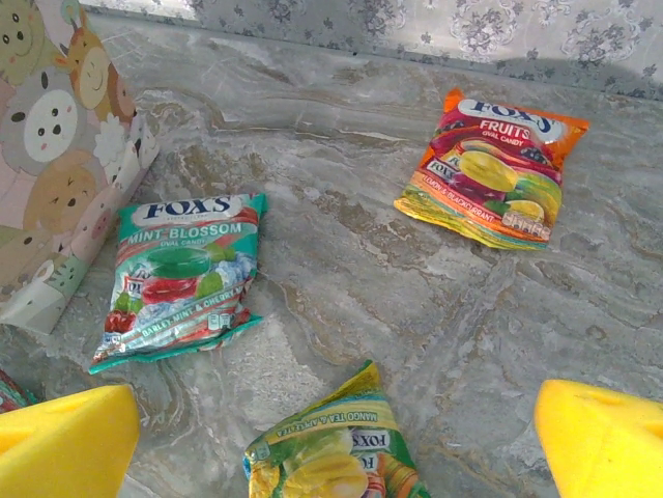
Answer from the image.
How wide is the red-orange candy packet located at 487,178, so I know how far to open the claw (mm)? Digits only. 120
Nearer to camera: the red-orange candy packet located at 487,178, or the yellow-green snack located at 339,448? yellow-green snack
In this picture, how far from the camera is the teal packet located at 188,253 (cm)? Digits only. 32.9
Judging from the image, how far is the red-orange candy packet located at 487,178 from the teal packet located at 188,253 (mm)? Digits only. 259
